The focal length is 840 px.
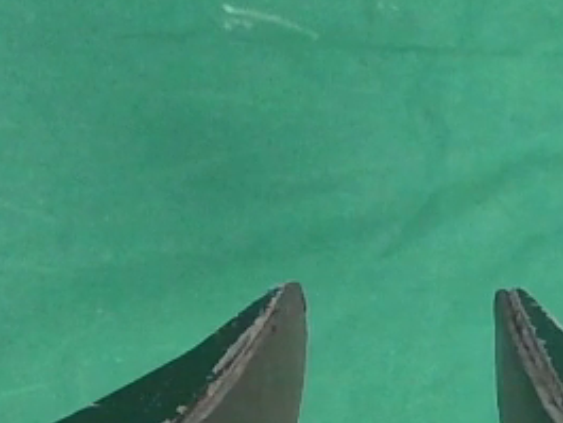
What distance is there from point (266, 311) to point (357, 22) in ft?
0.54

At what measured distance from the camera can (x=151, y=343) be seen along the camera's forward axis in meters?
0.30

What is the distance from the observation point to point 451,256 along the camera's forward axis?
316mm

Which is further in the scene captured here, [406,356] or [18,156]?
[406,356]

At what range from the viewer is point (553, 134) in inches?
12.10

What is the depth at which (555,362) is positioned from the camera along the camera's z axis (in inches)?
3.97

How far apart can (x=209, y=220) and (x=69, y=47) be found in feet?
0.23

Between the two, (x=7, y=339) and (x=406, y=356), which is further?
(x=406, y=356)

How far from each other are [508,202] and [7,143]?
0.574 ft

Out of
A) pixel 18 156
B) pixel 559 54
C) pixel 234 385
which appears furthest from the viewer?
pixel 559 54

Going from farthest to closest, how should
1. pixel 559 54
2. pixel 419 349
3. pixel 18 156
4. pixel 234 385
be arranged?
1. pixel 419 349
2. pixel 559 54
3. pixel 18 156
4. pixel 234 385

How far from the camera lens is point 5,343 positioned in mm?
287

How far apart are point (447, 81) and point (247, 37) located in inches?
2.83

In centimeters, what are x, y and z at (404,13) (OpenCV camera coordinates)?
(4.1, -6.6, 27.8)

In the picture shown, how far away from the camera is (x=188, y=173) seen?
28.0cm

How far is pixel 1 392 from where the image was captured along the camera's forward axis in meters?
0.29

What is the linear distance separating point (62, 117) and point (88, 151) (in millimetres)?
13

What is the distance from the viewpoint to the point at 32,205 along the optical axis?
0.27m

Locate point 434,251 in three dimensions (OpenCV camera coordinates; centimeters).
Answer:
(5.8, 1.5, 31.3)

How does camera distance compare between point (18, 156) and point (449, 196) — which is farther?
point (449, 196)

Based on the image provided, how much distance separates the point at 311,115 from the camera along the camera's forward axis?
28.3 centimetres

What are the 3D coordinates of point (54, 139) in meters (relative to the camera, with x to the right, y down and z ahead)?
(-0.067, -0.022, 0.267)

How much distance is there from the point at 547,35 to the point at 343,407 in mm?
162
